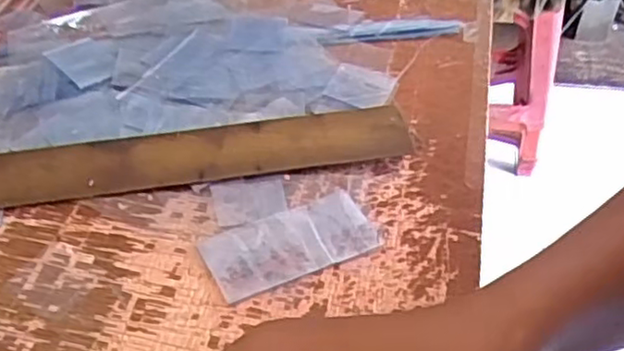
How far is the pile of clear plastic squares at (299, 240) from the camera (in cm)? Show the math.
Edges: (209, 274), (365, 215)
True size ≈ 10.3 cm
Size in the image = sqrt((365 - 209)^2 + (274 - 215)^2) = 167 px
Focal length ≈ 650 px
Distance = focal length * true size / size in the image = 650 * 10.3 / 167 = 40.1 cm
